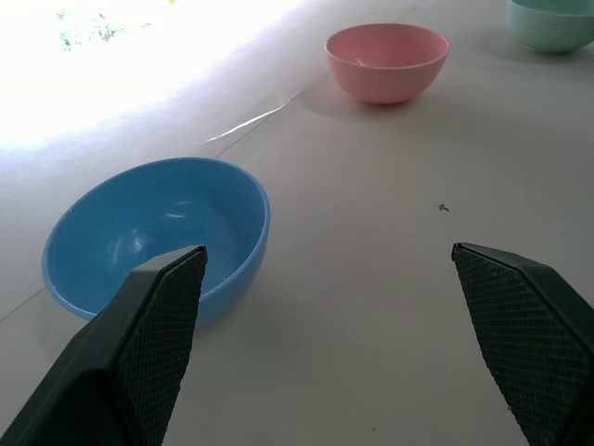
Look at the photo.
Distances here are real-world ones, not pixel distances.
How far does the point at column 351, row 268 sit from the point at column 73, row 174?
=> about 28.7 centimetres
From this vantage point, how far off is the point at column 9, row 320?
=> about 23.3 centimetres
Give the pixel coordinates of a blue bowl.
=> column 159, row 237
